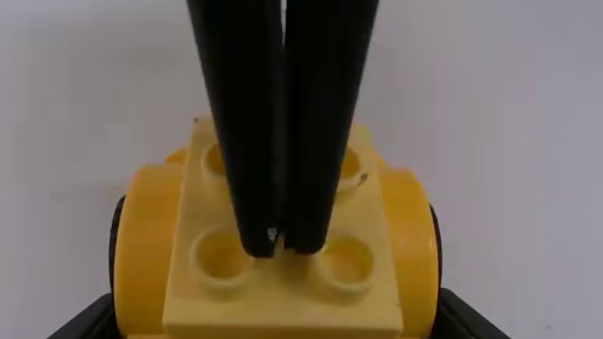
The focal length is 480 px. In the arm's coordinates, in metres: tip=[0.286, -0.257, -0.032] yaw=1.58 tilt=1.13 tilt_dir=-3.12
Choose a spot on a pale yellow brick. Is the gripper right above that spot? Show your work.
Pale yellow brick: at (280, 309)
Where the gripper would land: (275, 320)
Error right in the picture ≈ 0.001 m
Error up in the picture ≈ -0.011 m (measured parallel to the ground, though from here the point appears above the landing spot)
Picture right, in the arm's axes = (cos(yaw), sin(yaw)) = (cos(1.58), sin(1.58)) = (-0.009, 1.000)
Picture up, in the arm's axes = (-sin(yaw), cos(yaw)) = (-1.000, -0.009)
Move = error right × picture right + error up × picture up = 0.001 × (-0.009, 1.000) + (-0.011) × (-1.000, -0.009) = (0.011, 0.001) m
Goal = tip + move = (0.286, -0.257) + (0.011, 0.001) = (0.297, -0.256) m
Distance to move = √(0.011² + 0.001²) = 0.011 m
Lined up (within 0.02 m)? 0.011 < 0.02, so yes
